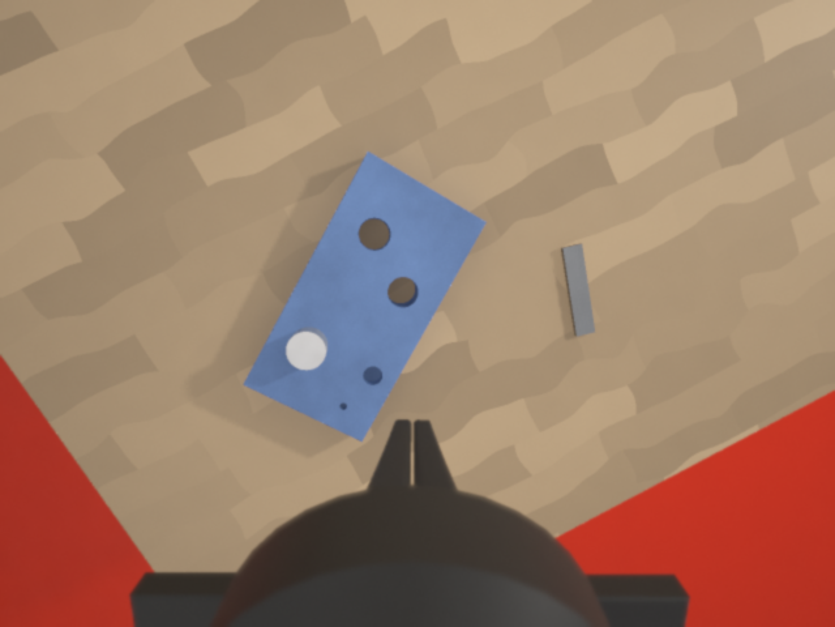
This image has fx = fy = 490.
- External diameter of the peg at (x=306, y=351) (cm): 2.4
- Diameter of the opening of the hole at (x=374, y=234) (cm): 2.0
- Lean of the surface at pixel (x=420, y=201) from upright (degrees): 90
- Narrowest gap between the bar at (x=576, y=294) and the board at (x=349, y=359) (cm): 6.1
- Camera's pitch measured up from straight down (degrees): 11
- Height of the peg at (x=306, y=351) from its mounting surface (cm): 1.6
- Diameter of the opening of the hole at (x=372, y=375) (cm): 1.3
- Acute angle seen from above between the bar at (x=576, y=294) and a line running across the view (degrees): 78
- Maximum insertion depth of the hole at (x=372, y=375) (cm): 0.9
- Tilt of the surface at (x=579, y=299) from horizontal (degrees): 0
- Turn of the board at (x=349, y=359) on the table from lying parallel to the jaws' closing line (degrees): 61
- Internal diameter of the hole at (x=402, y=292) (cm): 2.0
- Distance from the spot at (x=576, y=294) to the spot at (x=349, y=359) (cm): 16.5
